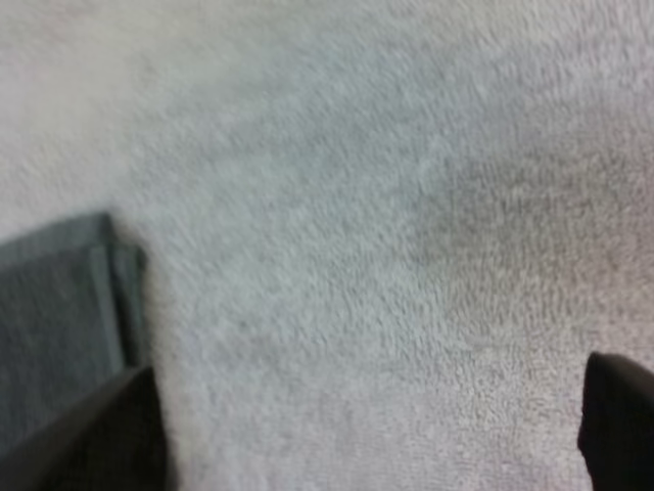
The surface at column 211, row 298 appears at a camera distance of 9.4 in.
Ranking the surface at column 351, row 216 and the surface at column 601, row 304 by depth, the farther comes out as the surface at column 351, row 216.
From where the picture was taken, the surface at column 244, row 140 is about 9.1 in away.
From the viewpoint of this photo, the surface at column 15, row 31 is 11.3 in away.
